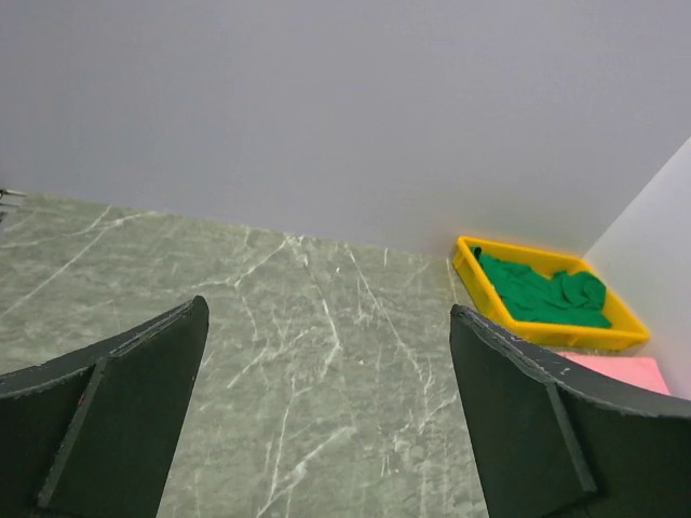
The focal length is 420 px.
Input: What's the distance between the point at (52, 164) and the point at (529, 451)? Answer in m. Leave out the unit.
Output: 0.761
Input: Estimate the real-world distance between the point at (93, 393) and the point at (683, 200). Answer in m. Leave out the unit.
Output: 1.048
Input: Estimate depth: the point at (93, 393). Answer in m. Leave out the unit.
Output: 0.083
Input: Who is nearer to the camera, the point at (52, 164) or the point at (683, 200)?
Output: point at (52, 164)
